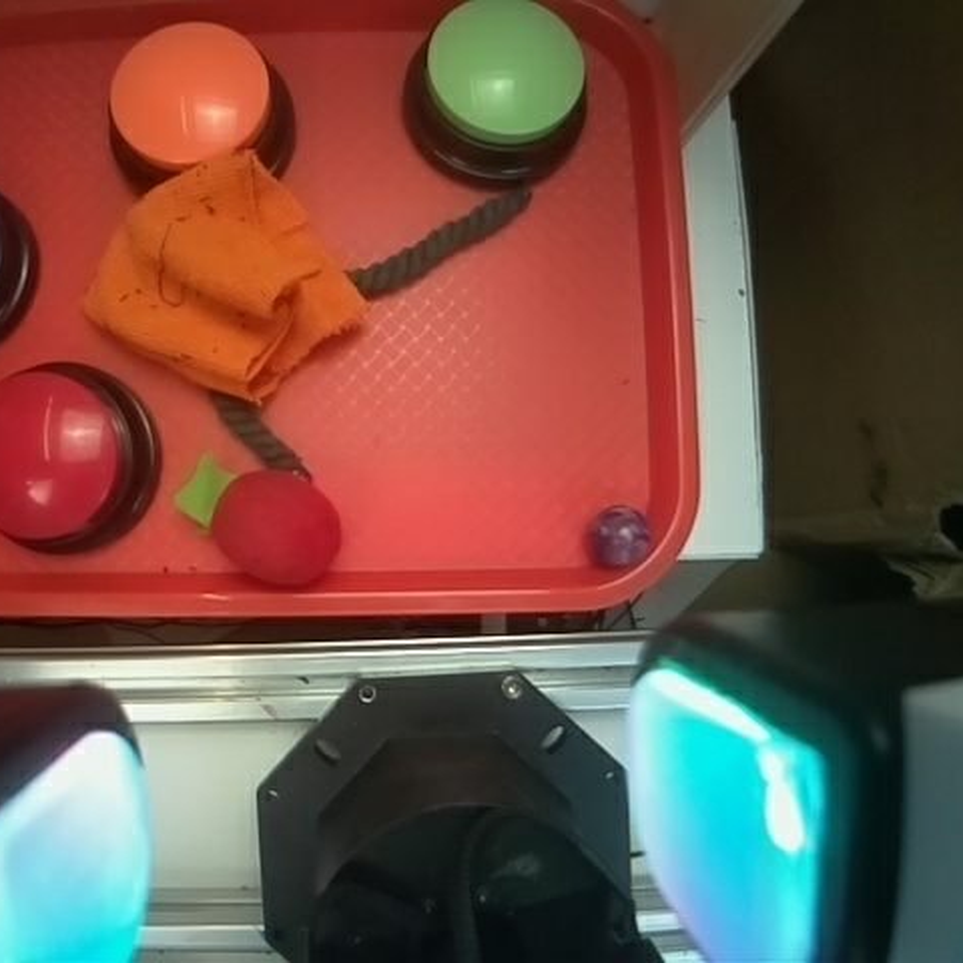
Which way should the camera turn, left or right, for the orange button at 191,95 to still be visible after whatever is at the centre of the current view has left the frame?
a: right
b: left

b

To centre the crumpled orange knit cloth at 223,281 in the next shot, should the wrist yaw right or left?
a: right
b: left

b

